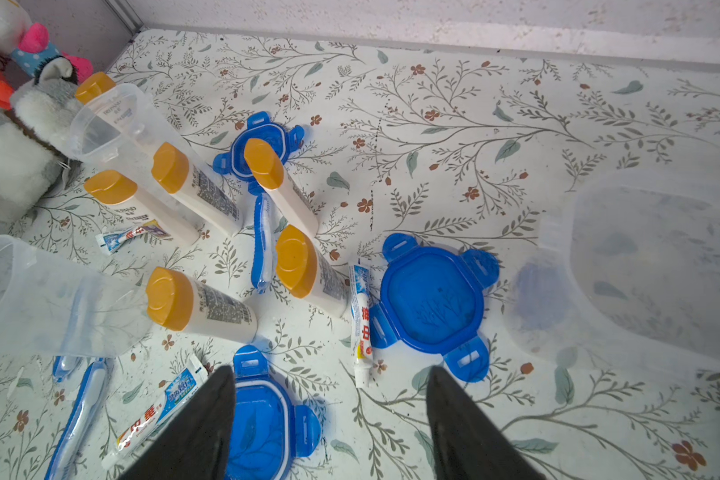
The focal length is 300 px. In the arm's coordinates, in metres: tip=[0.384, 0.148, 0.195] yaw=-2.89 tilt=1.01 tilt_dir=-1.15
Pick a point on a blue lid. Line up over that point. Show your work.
Blue lid: pixel (428, 312)
Spot straight below the gripper: (389, 395)
Offset right in the picture ≈ 0.040 m
Offset up in the picture ≈ 0.060 m
Picture right, in the arm's axes = (cos(yaw), sin(yaw)) = (cos(-2.89), sin(-2.89)) = (-0.969, -0.249)
Picture up, in the arm's axes = (-sin(yaw), cos(yaw)) = (0.249, -0.969)
Move = offset right × picture right + offset up × picture up = 0.040 × (-0.969, -0.249) + 0.060 × (0.249, -0.969) = (-0.024, -0.068) m
Target = tip + move = (0.384, 0.148) + (-0.024, -0.068) = (0.360, 0.080) m
Distance to move = √((-0.024)² + (-0.068)²) = 0.072 m
Lined up already (within 0.02 m)? 0.072 ≥ 0.02, so no
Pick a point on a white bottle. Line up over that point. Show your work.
White bottle: pixel (273, 177)
Spot straight below the gripper: (389, 395)
Offset right in the picture ≈ -0.065 m
Offset up in the picture ≈ 0.134 m
Picture right, in the arm's axes = (cos(yaw), sin(yaw)) = (cos(-2.89), sin(-2.89)) = (-0.969, -0.249)
Picture up, in the arm's axes = (-sin(yaw), cos(yaw)) = (0.249, -0.969)
Move = offset right × picture right + offset up × picture up = -0.065 × (-0.969, -0.249) + 0.134 × (0.249, -0.969) = (0.096, -0.114) m
Target = tip + move = (0.384, 0.148) + (0.096, -0.114) = (0.480, 0.034) m
Distance to move = √(0.096² + (-0.114)²) = 0.149 m
Lined up already (within 0.02 m)? 0.149 ≥ 0.02, so no
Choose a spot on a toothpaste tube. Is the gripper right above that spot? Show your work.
Toothpaste tube: pixel (359, 274)
Spot straight below the gripper: (389, 395)
Offset right in the picture ≈ -0.017 m
Offset up in the picture ≈ 0.091 m
Picture right, in the arm's axes = (cos(yaw), sin(yaw)) = (cos(-2.89), sin(-2.89)) = (-0.969, -0.249)
Picture up, in the arm's axes = (-sin(yaw), cos(yaw)) = (0.249, -0.969)
Move = offset right × picture right + offset up × picture up = -0.017 × (-0.969, -0.249) + 0.091 × (0.249, -0.969) = (0.039, -0.084) m
Target = tip + move = (0.384, 0.148) + (0.039, -0.084) = (0.423, 0.064) m
Distance to move = √(0.039² + (-0.084)²) = 0.093 m
Lined up (within 0.02 m)? 0.093 ≥ 0.02, so no
